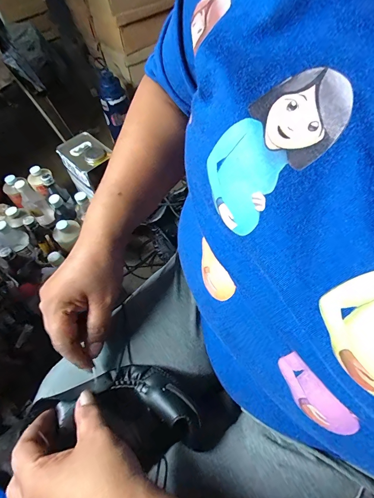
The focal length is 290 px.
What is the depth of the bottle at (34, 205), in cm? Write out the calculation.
Opposite edges: (14, 182), (54, 222)
True span: about 17.3 cm
Span in the image = sqrt((54 - 14)^2 + (222 - 182)^2) = 57 px
Distance = focal length * true span / span in the image = 290 * 17.3 / 57 = 88.0 cm
